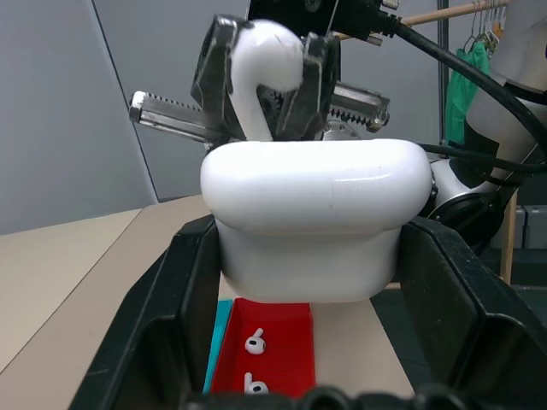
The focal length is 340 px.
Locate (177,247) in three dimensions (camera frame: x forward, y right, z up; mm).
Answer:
(77, -22, -9)

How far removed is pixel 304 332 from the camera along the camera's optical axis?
30.8 cm

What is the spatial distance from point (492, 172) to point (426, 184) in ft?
0.803

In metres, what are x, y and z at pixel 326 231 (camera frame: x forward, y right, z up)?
(0.076, 0.012, -0.005)

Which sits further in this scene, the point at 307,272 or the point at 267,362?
the point at 267,362

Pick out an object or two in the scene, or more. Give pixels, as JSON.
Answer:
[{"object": "earbud", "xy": [261, 68]}]

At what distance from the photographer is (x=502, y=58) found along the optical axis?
235mm

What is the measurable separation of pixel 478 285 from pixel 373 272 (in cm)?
2.7

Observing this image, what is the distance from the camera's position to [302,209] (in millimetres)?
71

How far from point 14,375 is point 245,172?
404mm

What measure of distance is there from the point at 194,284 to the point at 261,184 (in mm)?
25

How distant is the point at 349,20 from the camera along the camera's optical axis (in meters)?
0.155

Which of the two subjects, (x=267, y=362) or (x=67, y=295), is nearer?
(x=267, y=362)

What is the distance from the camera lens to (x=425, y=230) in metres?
0.081

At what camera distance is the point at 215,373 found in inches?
9.96

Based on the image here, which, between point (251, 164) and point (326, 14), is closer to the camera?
point (251, 164)

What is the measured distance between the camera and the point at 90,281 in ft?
1.600

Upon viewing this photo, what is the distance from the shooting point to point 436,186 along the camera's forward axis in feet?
1.012
